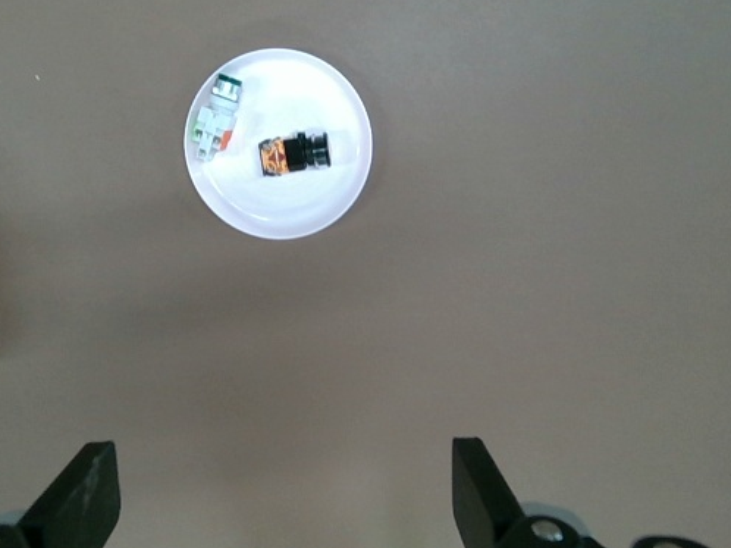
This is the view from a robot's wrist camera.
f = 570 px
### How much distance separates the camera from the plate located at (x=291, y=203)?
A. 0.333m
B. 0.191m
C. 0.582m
C. 0.582m

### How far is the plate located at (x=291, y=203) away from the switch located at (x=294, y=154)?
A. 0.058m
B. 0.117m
A. 0.058m

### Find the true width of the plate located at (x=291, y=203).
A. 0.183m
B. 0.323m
A. 0.183m

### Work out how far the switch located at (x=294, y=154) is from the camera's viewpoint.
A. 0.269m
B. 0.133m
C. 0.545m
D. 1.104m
C. 0.545m

